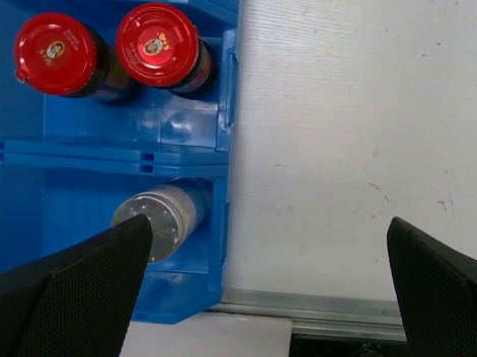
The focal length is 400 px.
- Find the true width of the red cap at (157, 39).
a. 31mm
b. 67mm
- b. 67mm
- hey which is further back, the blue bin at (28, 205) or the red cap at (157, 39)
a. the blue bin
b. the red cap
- a. the blue bin
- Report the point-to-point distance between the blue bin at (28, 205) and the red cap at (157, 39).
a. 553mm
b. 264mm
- b. 264mm
